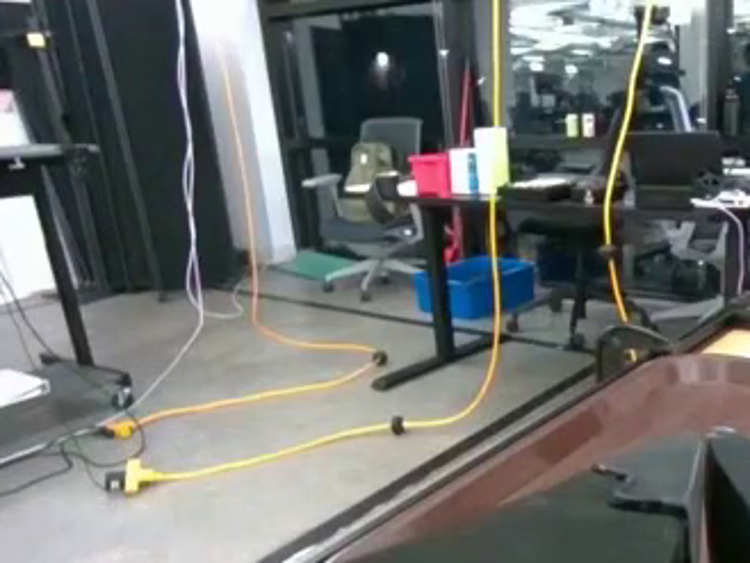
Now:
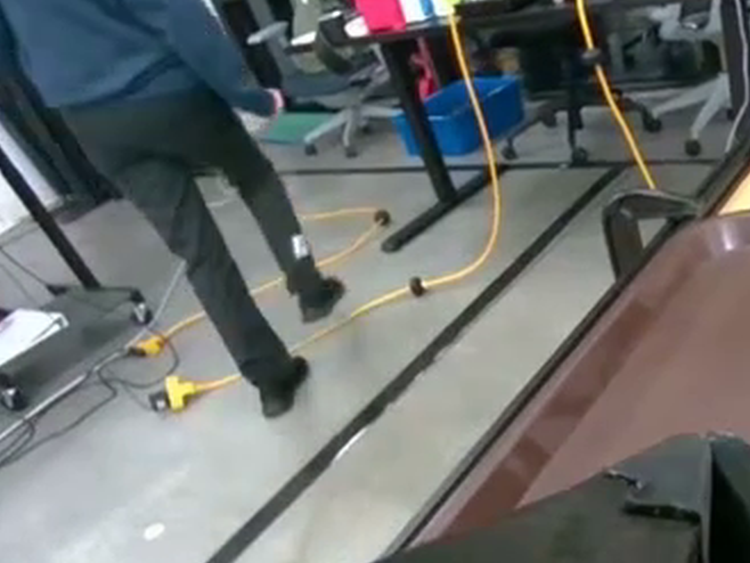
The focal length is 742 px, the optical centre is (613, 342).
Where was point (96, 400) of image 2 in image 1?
[50, 469]
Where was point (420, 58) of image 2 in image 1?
[452, 229]
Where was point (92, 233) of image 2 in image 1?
[97, 318]
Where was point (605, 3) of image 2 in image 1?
[628, 210]
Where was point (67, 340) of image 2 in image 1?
[40, 408]
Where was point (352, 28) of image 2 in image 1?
[403, 188]
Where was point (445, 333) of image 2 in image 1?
[413, 473]
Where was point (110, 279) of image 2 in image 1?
[104, 360]
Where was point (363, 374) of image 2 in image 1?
[323, 496]
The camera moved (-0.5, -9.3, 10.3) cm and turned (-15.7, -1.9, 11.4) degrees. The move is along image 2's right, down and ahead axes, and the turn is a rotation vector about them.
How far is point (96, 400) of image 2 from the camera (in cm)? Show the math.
In image 1: (50, 469)
Lens distortion: too large to triangulate
Depth ≈ 232.0 cm
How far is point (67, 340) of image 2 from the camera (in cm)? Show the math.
In image 1: (40, 408)
Lens distortion: too large to triangulate
Depth ≈ 271.2 cm
